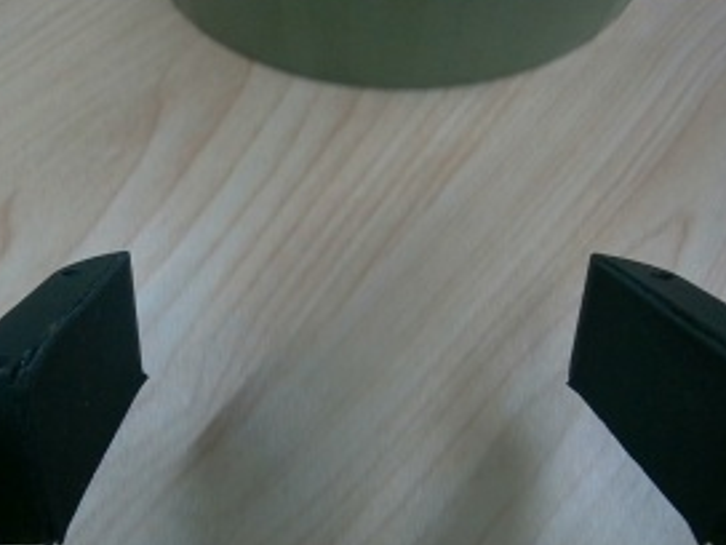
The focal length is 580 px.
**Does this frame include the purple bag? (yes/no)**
No

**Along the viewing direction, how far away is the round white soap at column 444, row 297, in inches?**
I don't see a round white soap.

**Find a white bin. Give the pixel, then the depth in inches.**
I can't find the white bin in this picture.

